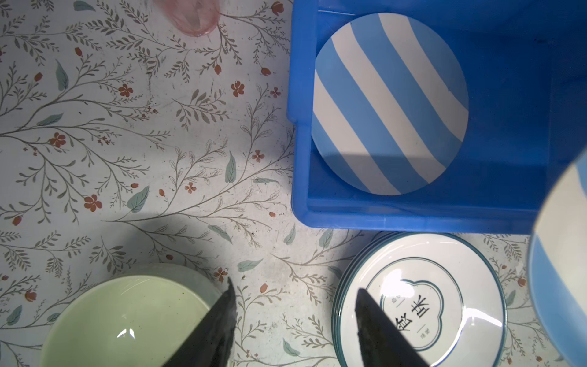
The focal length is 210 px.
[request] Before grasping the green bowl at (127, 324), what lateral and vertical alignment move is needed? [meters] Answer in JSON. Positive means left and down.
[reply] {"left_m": 0.193, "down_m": 0.157}
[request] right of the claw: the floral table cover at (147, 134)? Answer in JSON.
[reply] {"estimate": false}
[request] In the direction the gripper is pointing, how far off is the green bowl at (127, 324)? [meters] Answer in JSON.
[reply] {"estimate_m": 0.087}
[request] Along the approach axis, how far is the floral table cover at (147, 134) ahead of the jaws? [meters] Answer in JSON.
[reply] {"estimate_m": 0.181}
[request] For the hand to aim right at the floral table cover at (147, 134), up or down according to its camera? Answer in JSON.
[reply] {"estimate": "up"}
